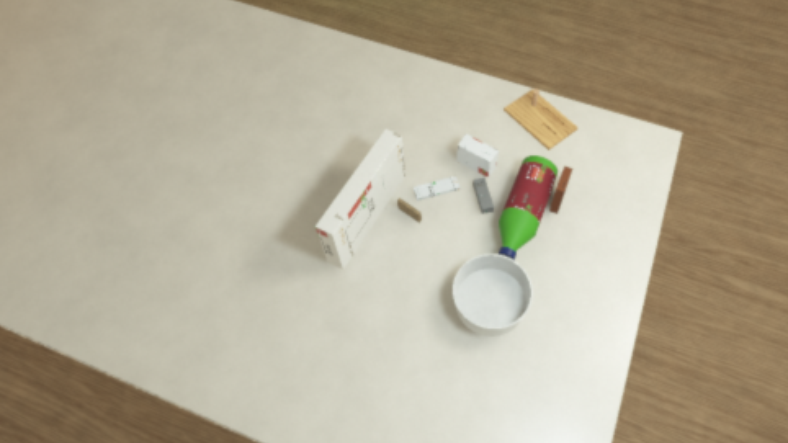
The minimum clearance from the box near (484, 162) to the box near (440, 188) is 3.5 cm.
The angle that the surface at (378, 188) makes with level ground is 90 deg.
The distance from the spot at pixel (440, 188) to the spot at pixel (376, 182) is 14.8 cm.
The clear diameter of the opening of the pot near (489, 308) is 12.3 cm.
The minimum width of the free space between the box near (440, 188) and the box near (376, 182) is 2.8 cm.
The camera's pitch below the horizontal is 61 deg.
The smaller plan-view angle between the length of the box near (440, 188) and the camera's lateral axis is 15 deg.
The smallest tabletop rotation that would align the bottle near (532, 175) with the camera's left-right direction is 66 deg.
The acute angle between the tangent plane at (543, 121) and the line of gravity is 85 deg.
